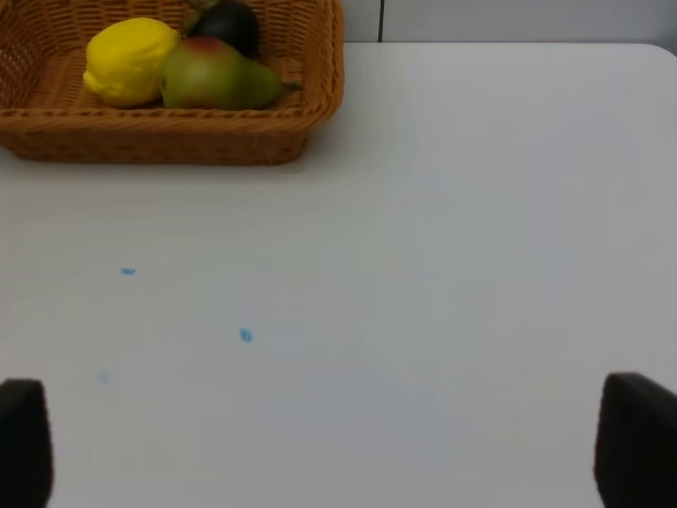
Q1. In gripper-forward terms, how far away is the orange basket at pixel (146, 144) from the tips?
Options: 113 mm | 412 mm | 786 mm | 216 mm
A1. 412 mm

